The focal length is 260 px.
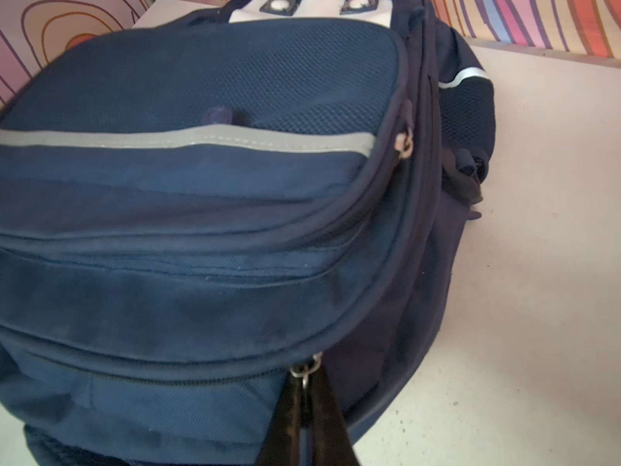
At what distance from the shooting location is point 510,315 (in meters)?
0.209

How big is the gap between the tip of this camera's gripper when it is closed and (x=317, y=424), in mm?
29

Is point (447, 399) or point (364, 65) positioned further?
point (447, 399)

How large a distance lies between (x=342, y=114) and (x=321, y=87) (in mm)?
21

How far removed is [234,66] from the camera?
135mm

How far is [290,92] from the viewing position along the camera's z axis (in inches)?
4.44

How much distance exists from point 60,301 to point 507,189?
325 millimetres

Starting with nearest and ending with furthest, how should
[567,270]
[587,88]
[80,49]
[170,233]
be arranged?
[170,233]
[80,49]
[567,270]
[587,88]

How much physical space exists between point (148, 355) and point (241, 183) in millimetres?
64

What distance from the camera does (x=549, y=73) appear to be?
0.281 meters

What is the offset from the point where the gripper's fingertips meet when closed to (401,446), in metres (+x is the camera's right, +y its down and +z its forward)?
(0.069, 0.097, 0.098)

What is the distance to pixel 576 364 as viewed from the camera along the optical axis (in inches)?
7.49

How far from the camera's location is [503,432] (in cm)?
18.5

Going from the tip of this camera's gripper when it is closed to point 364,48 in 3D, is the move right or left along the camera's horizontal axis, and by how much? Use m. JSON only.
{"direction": "right", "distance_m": 0.027}

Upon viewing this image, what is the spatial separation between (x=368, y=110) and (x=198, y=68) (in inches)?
4.13

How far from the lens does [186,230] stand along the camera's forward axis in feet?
0.277

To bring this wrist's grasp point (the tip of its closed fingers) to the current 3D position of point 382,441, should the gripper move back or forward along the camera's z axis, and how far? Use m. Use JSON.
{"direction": "forward", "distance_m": 0.101}

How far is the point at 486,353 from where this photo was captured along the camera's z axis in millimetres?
203

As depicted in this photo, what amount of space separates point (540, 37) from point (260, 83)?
0.384 m

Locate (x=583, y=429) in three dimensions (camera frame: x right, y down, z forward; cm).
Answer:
(18.4, 12.4, 17.8)

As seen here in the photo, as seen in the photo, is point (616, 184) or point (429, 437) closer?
point (429, 437)

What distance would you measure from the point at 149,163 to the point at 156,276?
44mm

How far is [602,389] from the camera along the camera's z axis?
0.600ft

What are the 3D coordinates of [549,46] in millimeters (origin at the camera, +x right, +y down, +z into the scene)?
(286, -209, 312)

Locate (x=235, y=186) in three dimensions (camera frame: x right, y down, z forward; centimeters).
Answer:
(-2.7, -1.6, 9.4)

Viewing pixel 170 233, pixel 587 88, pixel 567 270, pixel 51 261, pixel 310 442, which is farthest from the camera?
pixel 587 88

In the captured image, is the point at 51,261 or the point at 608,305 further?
the point at 608,305
